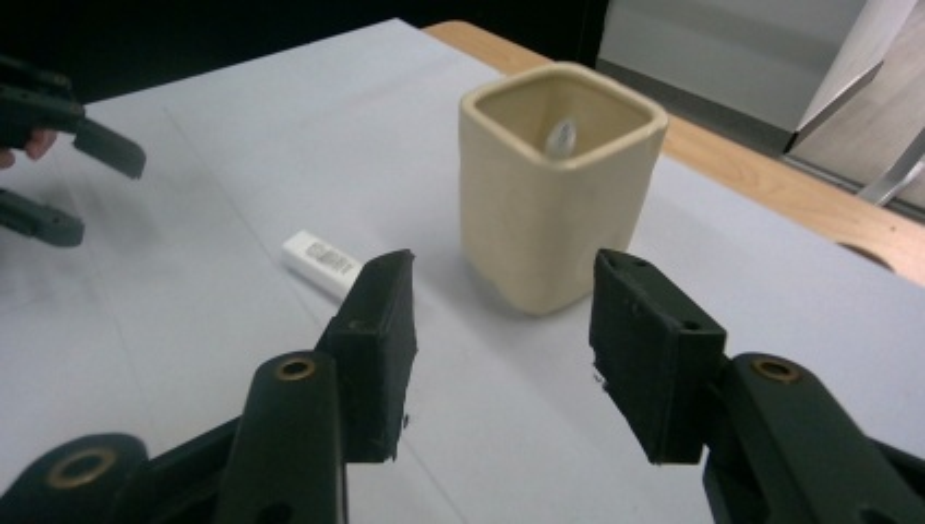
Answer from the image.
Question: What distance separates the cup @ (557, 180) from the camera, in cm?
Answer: 19.7 centimeters

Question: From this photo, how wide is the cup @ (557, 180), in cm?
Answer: 9.6 centimeters

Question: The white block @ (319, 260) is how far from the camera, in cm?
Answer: 27.8 centimeters

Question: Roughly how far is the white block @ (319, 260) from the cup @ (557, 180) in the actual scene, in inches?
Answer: 5.9 inches

